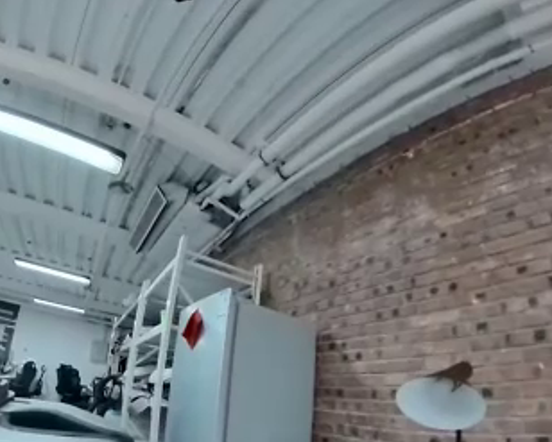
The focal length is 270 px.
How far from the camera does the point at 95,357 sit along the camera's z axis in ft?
13.21

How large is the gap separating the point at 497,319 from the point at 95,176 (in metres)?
3.06

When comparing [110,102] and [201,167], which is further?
[201,167]

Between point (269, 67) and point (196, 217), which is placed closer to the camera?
point (269, 67)

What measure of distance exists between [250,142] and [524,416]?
2198mm

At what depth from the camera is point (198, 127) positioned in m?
1.92

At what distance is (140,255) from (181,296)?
2.23m

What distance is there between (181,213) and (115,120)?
2.975 ft

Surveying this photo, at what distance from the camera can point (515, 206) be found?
871mm

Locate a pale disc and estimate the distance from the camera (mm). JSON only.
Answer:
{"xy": [443, 401], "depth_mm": 320}

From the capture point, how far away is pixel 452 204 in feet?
3.56

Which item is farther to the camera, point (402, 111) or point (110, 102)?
point (110, 102)

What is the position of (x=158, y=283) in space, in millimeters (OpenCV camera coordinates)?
(-850, 412, 1837)

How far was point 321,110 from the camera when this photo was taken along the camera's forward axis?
1474 mm

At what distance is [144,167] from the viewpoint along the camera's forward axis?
2.34 m

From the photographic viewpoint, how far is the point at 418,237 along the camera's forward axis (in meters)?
1.14

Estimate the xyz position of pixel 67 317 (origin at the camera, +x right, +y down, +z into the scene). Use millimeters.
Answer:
(-3877, 1490, 4069)

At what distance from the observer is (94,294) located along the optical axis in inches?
157.57
